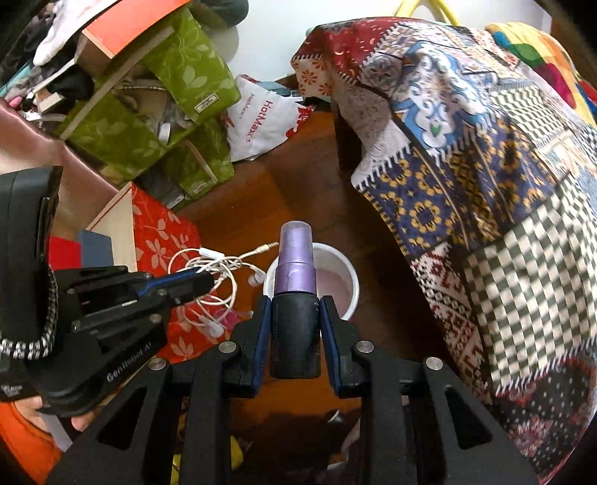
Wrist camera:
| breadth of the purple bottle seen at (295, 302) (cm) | 2.3 |
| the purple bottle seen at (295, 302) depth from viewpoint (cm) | 10.7 |
